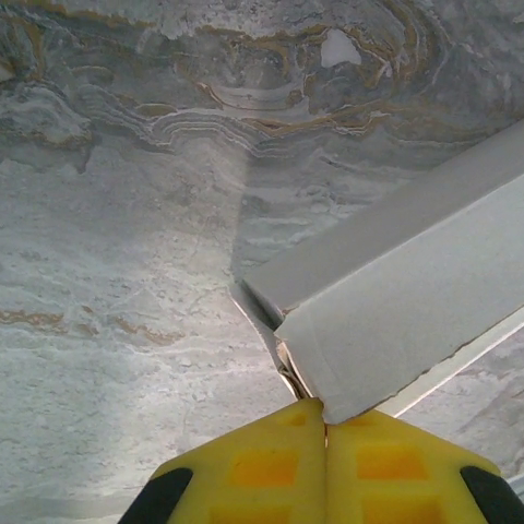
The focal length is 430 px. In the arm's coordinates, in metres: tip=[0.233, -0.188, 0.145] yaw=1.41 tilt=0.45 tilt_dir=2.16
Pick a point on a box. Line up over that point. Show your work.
Box: at (369, 313)
Going straight down, the gripper lands at: (238, 298)
Offset right in the image ≈ 0.011 m
Offset up in the image ≈ 0.024 m, after correcting for the viewing angle (in raw pixels, the point is below the landing spot)
Image right, in the arm's axes = (cos(yaw), sin(yaw)) = (cos(1.41), sin(1.41)) = (0.160, 0.987)
Image up, in the arm's axes = (-sin(yaw), cos(yaw)) = (-0.987, 0.160)
Move = offset right × image right + offset up × image up = 0.011 × (0.160, 0.987) + 0.024 × (-0.987, 0.160) = (-0.022, 0.015) m
New position = tip + move = (0.233, -0.188) + (-0.022, 0.015) = (0.211, -0.173) m
Distance to move = √((-0.022)² + 0.015²) = 0.027 m
Lined up before the move (within 0.02 m)? 0.027 ≥ 0.02, so no
